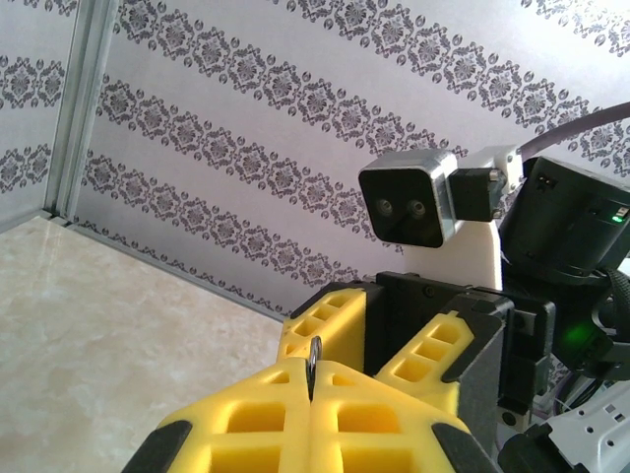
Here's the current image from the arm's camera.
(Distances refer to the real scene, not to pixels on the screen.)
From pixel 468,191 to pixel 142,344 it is 45.6 centimetres.
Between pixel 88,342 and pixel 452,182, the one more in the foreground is pixel 452,182.
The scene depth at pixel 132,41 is 59.8 centimetres.
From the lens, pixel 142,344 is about 49.1 centimetres away.
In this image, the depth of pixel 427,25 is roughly 55.1 centimetres.
